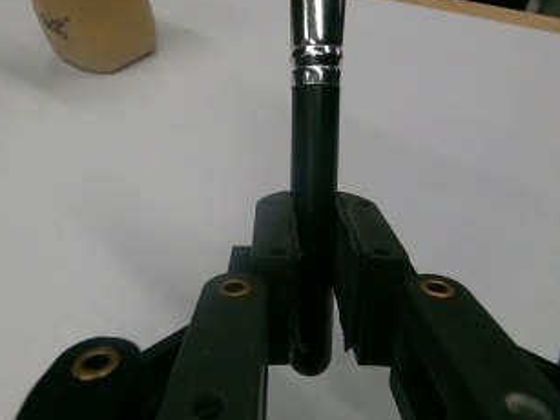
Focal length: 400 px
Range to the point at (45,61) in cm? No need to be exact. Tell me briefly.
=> Roughly 30 cm from the viewpoint.
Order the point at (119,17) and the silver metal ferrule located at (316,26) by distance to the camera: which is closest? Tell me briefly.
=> the silver metal ferrule located at (316,26)
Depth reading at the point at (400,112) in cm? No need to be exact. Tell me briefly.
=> Roughly 24 cm.
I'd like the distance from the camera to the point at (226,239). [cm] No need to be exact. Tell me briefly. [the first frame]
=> About 18 cm.
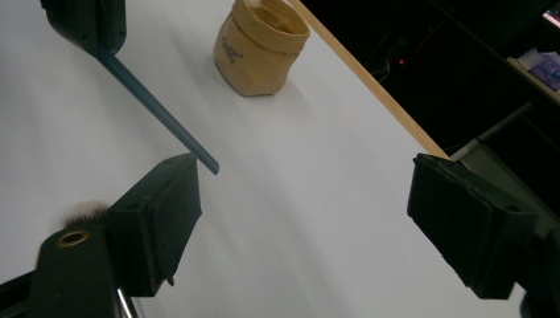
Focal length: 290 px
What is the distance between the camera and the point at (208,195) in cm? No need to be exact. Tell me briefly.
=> About 20 cm.
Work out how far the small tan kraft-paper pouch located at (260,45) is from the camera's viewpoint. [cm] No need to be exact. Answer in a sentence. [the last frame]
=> That's 26 cm.
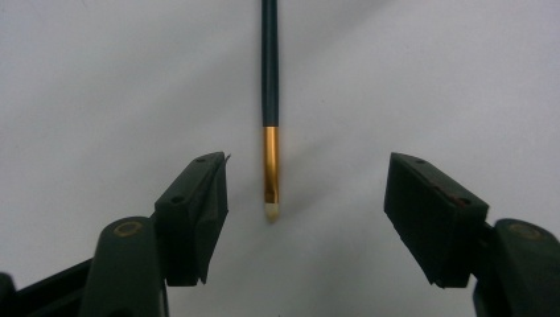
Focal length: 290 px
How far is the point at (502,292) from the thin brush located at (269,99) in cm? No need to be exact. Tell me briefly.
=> Close to 10 cm.
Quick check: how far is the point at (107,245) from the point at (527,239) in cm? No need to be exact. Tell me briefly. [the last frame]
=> Close to 9 cm.
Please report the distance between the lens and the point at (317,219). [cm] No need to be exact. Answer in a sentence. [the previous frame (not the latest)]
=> The point at (317,219) sits about 24 cm away.
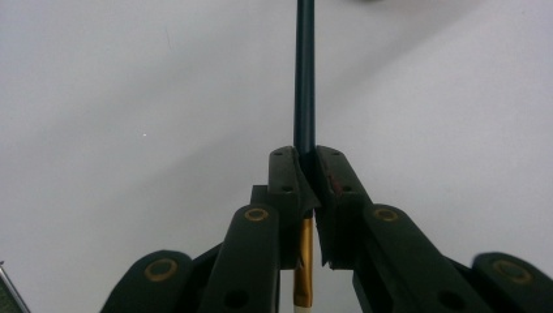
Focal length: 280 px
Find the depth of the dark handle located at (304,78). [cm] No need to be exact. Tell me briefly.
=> 9 cm, roughly.
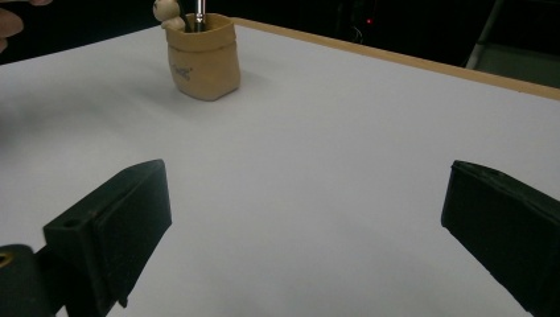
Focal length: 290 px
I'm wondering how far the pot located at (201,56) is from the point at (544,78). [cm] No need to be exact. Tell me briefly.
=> Approximately 165 cm.
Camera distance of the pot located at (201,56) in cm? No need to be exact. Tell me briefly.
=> Close to 30 cm.
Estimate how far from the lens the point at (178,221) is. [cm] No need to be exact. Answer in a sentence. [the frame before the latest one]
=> The depth is 17 cm.
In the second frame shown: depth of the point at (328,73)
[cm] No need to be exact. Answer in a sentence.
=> The camera is 42 cm from the point at (328,73).
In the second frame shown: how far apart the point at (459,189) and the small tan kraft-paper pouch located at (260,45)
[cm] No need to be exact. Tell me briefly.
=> 22 cm or so.
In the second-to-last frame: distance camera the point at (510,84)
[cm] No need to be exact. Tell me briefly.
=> 17 cm or so.
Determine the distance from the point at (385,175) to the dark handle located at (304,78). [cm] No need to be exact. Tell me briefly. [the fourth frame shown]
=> Around 10 cm, point to point.
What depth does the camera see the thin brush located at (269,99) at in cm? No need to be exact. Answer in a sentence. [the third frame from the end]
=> It's about 13 cm away.
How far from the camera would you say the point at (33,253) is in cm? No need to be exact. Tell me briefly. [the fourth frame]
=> Around 17 cm.
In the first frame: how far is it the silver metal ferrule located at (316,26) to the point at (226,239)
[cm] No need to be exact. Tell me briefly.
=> About 11 cm.
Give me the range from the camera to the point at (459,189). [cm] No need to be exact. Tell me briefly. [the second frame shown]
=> Somewhere near 8 cm.
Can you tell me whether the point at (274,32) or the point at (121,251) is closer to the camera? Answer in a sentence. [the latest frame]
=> I'd say the point at (121,251).
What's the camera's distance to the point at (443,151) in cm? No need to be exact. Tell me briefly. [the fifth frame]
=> 25 cm or so.
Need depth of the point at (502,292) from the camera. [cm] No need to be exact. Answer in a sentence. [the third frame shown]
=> I'd estimate 6 cm.
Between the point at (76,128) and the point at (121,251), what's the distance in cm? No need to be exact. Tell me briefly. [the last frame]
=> ~29 cm
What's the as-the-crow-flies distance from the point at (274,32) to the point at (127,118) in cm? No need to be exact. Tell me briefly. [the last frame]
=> 38 cm
